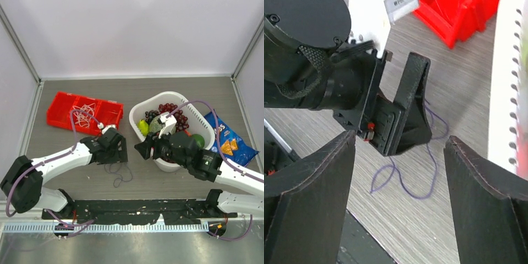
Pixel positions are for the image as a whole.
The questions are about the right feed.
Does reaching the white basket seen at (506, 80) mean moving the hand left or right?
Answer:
Right!
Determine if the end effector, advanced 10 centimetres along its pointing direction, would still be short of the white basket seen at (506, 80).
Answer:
no
